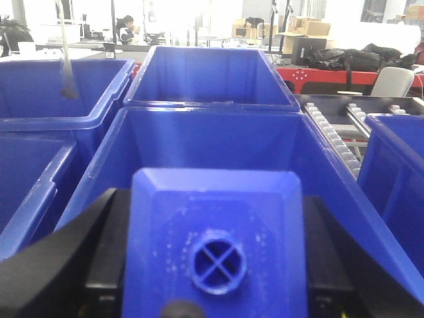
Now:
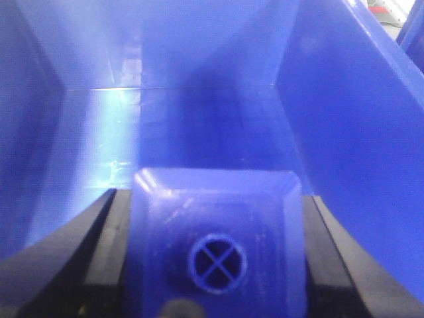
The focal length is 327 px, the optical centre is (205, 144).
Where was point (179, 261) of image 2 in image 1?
moved
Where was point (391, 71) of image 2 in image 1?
[335, 175]
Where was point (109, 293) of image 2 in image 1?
on the gripper
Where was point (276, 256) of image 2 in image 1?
moved
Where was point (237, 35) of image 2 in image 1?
[257, 155]
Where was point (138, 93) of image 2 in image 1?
hidden
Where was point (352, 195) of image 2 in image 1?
hidden
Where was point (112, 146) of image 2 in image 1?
hidden
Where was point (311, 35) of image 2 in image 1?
[301, 157]
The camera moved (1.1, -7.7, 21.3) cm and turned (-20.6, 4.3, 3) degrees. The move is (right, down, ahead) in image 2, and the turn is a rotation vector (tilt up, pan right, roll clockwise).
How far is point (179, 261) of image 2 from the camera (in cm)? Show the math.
In image 1: it moved, so can't triangulate
Depth ≈ 7.5 cm
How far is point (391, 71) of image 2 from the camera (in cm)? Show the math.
In image 1: (335, 175)
Lens distortion: small
Without the rotation = (335, 175) rotated by (20.6, -4.3, -3) degrees = (309, 50)
Parallax in x = 309 - 391 = -82 px
Pixels from centre = 309 - 205 = 104 px
Depth = (focal length × move right - pixels from centre × move ahead) / parallax = (327 × 1.1 - 104 × 21.3) / (-82) = (359.7 - 2215.2) / (-82) = -1855.5 / (-82) = 22.6 cm
